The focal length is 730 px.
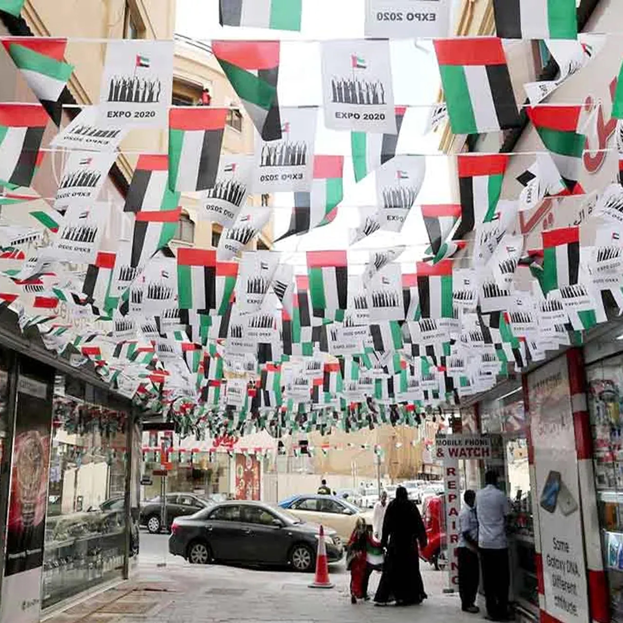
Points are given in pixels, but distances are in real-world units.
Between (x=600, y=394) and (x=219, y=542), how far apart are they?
40.0ft

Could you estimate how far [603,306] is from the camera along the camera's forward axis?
21.9ft

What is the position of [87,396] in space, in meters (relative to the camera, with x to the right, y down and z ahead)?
(-3.61, 1.37, 11.81)

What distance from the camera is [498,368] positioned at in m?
10.2

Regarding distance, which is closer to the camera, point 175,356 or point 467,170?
point 467,170

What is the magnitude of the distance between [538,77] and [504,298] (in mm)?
3490

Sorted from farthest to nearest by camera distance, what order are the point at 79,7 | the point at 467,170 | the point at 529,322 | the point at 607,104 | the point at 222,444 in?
the point at 222,444 → the point at 79,7 → the point at 529,322 → the point at 607,104 → the point at 467,170

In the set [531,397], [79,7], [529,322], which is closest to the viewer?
[529,322]

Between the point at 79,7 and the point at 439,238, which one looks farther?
the point at 79,7

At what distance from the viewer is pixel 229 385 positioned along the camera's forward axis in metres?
13.7

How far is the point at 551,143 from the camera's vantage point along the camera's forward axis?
4895 millimetres

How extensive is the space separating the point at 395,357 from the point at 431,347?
4.90ft

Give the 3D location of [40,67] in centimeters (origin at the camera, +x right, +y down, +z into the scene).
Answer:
(-158, -142, 429)

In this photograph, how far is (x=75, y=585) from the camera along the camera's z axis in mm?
11398

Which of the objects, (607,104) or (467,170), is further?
(607,104)

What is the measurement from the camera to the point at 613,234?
6.31m

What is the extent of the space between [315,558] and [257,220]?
12.2m

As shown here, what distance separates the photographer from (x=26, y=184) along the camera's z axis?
16.8ft

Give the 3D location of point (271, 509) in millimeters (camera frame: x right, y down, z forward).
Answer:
(-956, 4701, 17453)

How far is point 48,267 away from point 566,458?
5852 millimetres

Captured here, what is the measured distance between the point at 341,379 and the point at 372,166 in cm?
898

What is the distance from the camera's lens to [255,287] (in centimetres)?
779

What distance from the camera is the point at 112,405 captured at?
44.2ft
